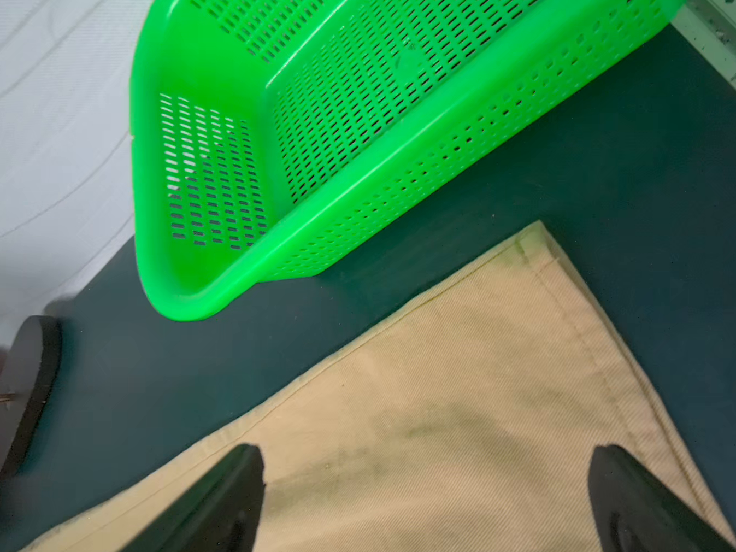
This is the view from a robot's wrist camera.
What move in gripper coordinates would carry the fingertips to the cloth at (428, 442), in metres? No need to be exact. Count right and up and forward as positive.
[0.01, -0.10, 0.09]
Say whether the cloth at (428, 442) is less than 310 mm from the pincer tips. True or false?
True.
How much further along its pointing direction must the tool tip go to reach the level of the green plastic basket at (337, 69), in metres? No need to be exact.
0.29
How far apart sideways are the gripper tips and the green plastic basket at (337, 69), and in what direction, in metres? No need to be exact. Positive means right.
-0.06
